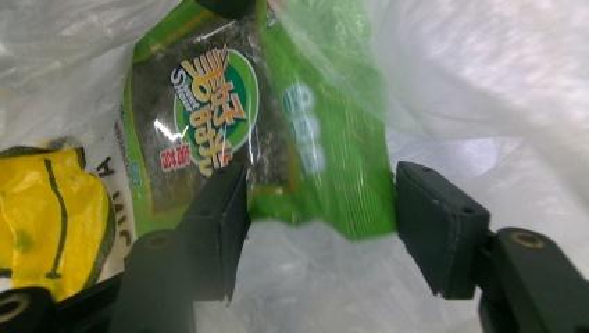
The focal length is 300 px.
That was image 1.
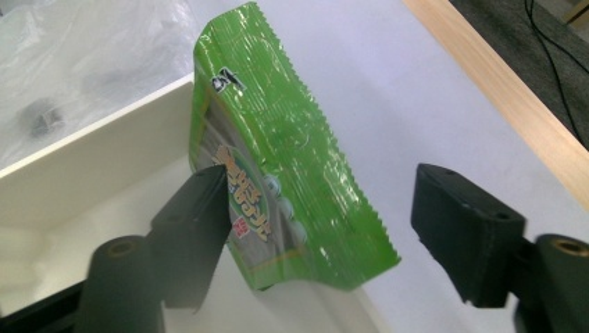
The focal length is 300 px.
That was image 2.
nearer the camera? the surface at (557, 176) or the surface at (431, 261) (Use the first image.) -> The surface at (431, 261).
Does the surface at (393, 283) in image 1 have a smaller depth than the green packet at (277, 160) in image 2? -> No.
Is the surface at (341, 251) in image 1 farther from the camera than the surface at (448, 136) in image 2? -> No.
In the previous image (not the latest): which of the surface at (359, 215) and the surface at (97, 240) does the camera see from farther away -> The surface at (97, 240).
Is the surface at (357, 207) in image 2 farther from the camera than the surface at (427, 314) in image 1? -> No.
